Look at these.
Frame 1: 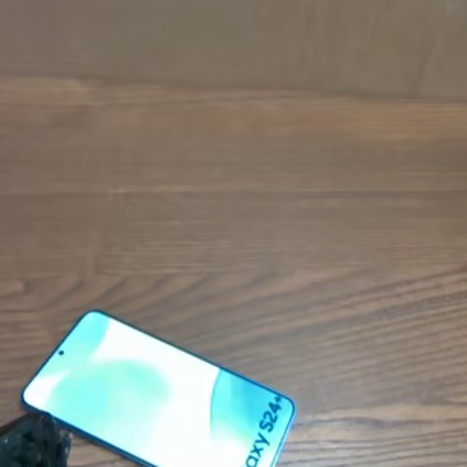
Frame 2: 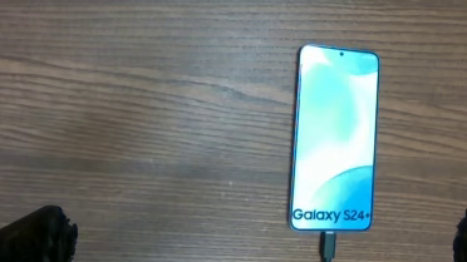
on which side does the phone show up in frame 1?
left
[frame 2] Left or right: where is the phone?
right
